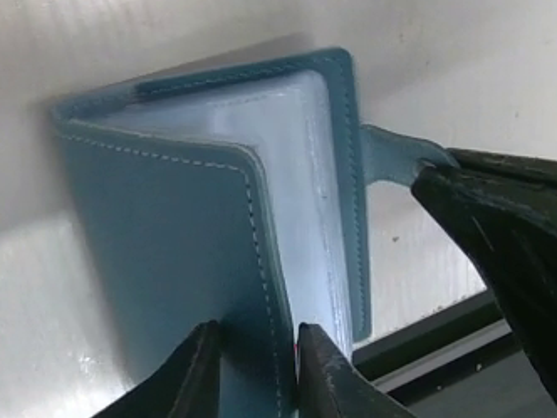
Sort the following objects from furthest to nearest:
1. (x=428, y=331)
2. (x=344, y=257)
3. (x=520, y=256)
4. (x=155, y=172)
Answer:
(x=428, y=331), (x=344, y=257), (x=520, y=256), (x=155, y=172)

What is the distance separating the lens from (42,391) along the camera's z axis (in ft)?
0.668

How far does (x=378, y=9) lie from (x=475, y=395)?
7.08 inches

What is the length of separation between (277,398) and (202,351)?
1.22 inches

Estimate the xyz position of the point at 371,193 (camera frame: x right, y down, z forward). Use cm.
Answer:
(3.2, -0.5, 23.2)

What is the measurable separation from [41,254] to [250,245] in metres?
0.082

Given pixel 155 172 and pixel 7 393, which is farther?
pixel 7 393

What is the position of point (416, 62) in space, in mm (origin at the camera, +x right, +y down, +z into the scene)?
(45, -48, 222)

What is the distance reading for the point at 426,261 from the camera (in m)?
0.257

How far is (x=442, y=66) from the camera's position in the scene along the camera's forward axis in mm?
227

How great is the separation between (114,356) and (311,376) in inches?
4.47

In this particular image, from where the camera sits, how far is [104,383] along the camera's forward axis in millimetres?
213

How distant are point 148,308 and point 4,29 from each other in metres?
0.080

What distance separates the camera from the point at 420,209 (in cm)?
24.5

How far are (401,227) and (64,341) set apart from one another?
125mm

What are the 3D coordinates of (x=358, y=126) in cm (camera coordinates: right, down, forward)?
(2.4, -2.5, 20.3)

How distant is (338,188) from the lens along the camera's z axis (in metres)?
0.206

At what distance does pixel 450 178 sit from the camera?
7.39 inches

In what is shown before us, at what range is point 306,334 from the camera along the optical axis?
0.428 ft

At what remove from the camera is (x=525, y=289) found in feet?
0.599

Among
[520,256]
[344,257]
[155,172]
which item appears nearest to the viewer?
[155,172]

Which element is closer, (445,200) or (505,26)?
(445,200)

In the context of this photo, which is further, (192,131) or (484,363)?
(484,363)
